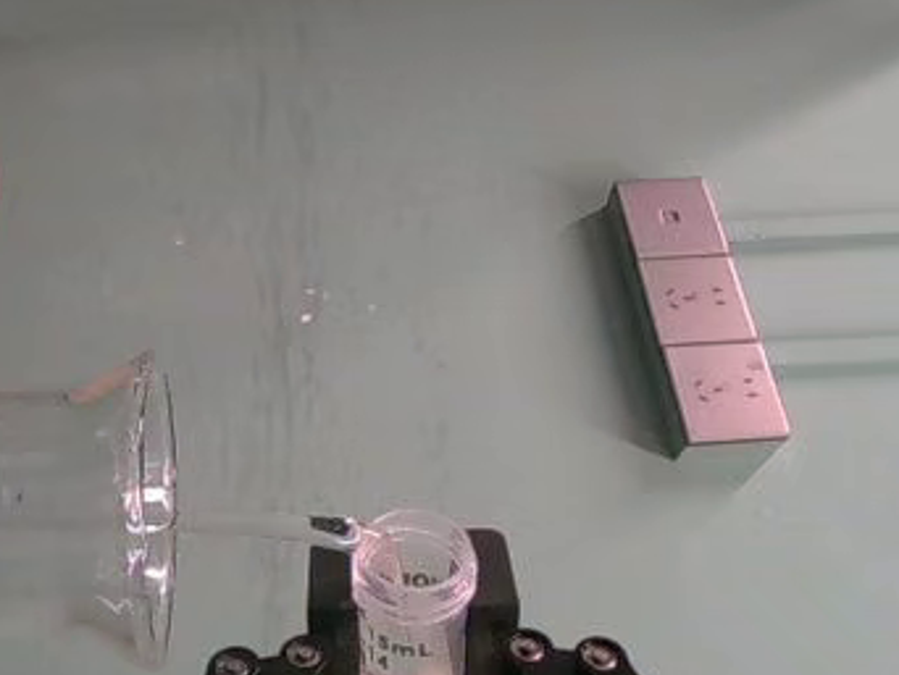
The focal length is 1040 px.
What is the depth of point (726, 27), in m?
1.130
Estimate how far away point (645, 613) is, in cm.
75.1
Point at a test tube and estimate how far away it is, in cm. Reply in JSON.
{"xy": [414, 560], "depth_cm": 14.9}
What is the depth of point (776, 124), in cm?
104.9
